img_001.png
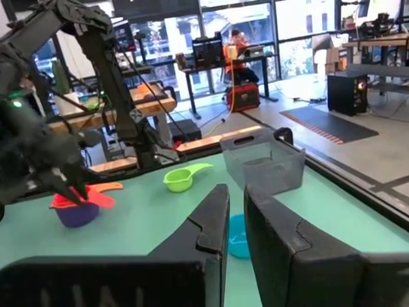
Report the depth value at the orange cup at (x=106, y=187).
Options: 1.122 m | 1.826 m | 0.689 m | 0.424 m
0.689 m

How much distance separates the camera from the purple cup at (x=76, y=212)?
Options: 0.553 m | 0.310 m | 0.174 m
0.553 m

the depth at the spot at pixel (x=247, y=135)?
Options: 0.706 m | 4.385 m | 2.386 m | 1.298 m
0.706 m

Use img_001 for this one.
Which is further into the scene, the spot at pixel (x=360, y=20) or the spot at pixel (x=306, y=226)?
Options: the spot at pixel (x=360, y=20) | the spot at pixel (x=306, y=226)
the spot at pixel (x=360, y=20)

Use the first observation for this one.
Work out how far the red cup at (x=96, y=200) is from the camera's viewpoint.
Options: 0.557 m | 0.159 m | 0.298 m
0.557 m

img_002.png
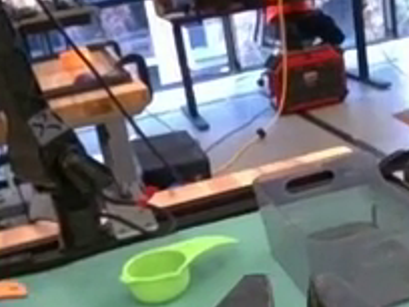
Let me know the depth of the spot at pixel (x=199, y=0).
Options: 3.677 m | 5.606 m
3.677 m

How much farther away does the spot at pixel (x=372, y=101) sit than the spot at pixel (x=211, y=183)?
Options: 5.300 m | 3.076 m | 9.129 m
3.076 m

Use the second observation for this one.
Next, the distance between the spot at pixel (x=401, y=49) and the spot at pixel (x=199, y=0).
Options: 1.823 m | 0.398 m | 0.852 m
1.823 m

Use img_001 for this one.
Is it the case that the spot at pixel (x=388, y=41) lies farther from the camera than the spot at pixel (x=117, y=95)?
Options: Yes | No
Yes

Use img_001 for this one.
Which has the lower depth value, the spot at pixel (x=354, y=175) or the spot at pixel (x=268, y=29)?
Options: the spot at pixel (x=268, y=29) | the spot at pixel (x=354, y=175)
the spot at pixel (x=354, y=175)

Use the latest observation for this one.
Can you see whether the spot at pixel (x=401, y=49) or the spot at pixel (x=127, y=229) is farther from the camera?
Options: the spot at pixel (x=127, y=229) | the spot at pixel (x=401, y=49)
the spot at pixel (x=401, y=49)

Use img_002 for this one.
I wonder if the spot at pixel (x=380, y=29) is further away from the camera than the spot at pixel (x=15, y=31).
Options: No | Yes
Yes

